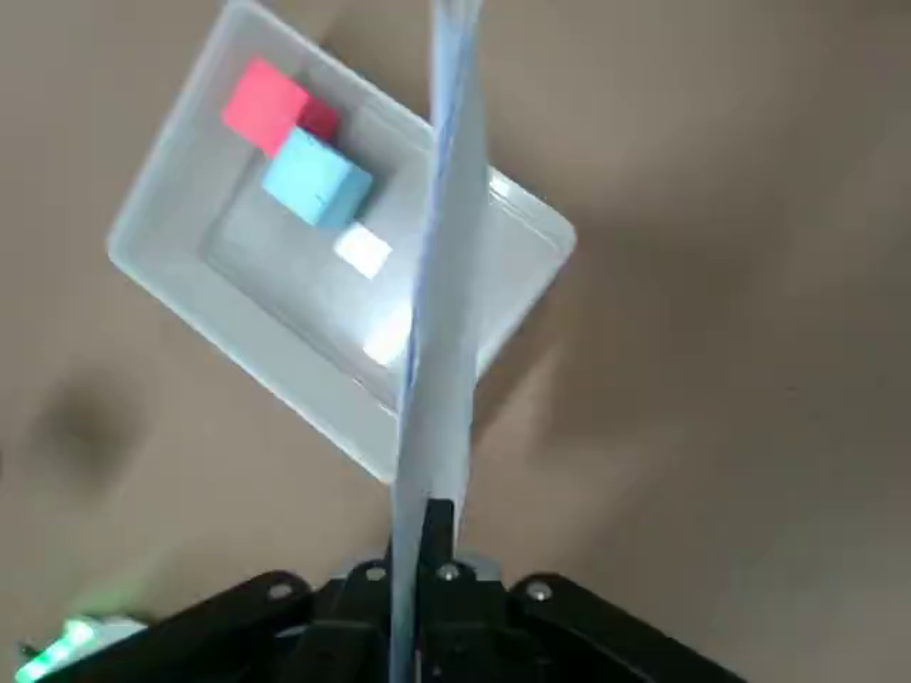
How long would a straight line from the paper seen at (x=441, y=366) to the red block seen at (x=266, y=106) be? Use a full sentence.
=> The paper seen at (x=441, y=366) and the red block seen at (x=266, y=106) are 406 mm apart.
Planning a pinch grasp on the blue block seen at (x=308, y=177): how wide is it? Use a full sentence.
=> Side to side, the width of the blue block seen at (x=308, y=177) is about 81 mm.
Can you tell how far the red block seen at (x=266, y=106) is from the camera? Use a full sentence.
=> The z-distance from the camera to the red block seen at (x=266, y=106) is 463 mm.
